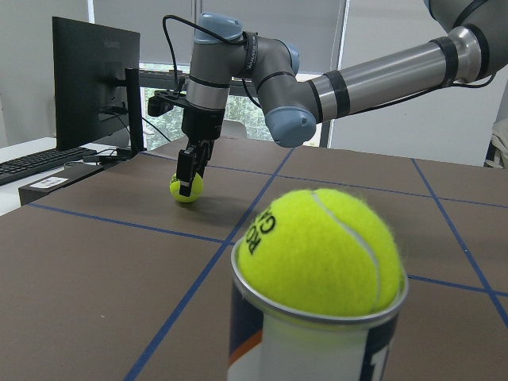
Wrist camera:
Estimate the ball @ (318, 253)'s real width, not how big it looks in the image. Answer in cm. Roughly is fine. 7
